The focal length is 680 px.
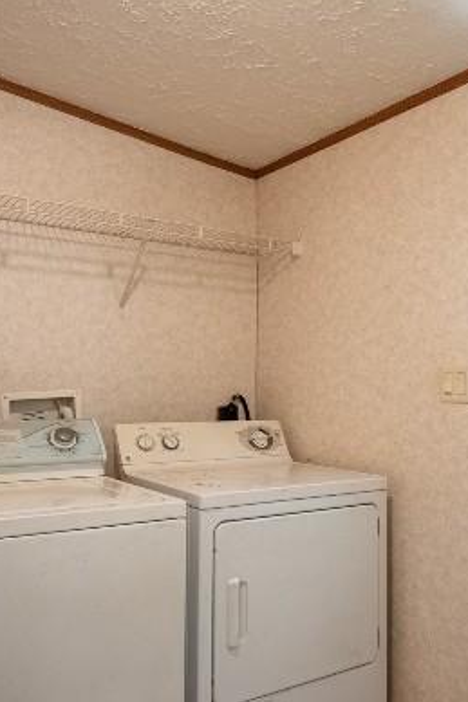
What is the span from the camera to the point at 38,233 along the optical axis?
2688 mm

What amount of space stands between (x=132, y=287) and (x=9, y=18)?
3.65ft

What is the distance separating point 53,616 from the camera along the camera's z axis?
1.72 m

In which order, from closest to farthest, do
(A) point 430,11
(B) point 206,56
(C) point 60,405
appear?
1. (A) point 430,11
2. (B) point 206,56
3. (C) point 60,405

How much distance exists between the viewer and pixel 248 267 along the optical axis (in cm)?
324

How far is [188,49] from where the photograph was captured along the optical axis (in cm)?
222

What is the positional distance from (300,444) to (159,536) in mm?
1165

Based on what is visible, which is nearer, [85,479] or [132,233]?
[85,479]

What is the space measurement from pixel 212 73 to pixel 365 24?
60 cm

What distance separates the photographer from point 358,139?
8.75 ft

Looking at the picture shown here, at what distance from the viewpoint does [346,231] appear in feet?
8.91

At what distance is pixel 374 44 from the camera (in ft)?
6.89

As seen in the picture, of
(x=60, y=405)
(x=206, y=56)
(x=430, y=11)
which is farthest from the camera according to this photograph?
(x=60, y=405)

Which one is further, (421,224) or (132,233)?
(132,233)

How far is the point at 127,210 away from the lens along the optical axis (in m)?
2.90

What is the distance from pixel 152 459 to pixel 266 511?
2.14 feet

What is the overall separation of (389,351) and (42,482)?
1.28 meters

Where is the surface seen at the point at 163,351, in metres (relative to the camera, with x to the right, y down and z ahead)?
(-0.30, 0.00, 2.98)

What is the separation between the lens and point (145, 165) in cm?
296

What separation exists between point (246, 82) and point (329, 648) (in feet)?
6.42

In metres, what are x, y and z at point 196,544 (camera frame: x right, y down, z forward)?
(-0.11, 0.55, 2.00)

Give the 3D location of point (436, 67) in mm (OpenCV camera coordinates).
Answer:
(674, -945, 2201)

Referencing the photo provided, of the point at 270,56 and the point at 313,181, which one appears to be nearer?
the point at 270,56
